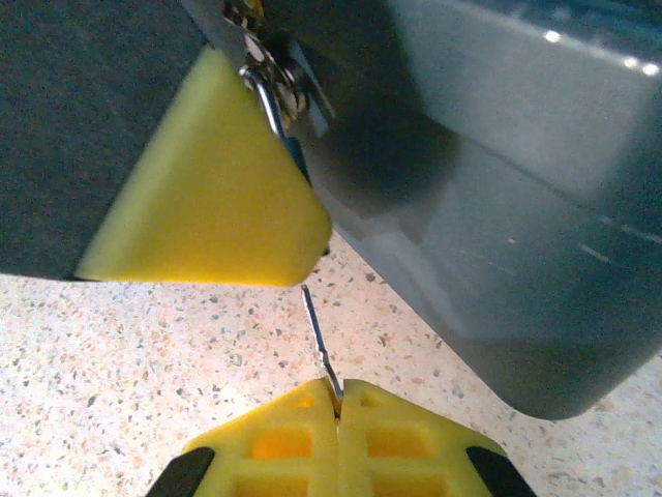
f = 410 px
what is distance between the spot at pixel 227,205 and the spot at pixel 121,408
(in m) Digits only. -> 0.154
distance from camera to the spot at pixel 121,408? (in m) Digits only. -> 0.173
Between the spot at pixel 38,325 and the spot at pixel 227,205, which is at greater depth? -> spot at pixel 38,325
